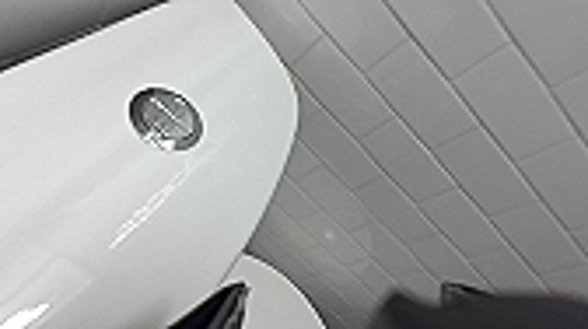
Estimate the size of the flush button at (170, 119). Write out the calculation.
Real span ≈ 5.6 cm
Edge pixels: (131, 119), (201, 119)
Span in pixels = 201 − 131 = 70 px
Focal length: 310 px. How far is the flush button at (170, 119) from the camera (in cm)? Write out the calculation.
Depth = focal length × real span ÷ span in pixels = 310 × 5.6 ÷ 70 = 24.8 cm
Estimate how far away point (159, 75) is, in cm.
26.9
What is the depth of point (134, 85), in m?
0.248
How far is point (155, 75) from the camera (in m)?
0.266
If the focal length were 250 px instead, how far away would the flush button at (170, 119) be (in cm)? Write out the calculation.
Depth = focal length × real span ÷ span in pixels = 250 × 5.6 ÷ 70 = 20.0 cm
